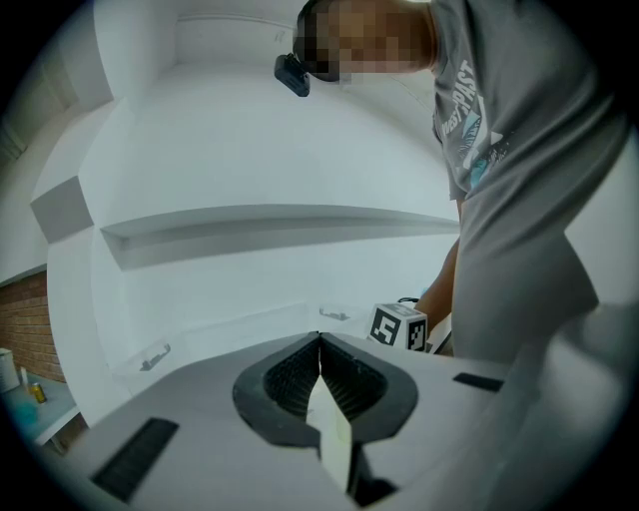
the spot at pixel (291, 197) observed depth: 60.5 cm
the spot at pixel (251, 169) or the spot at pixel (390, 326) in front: the spot at pixel (390, 326)
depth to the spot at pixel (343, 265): 80.8 cm
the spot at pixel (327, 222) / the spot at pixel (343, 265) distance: 25.2 cm
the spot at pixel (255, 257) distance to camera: 63.3 cm
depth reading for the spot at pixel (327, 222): 78.8 cm
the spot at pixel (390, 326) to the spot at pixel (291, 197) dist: 58.1 cm
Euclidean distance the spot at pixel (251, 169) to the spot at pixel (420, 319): 72.0 cm
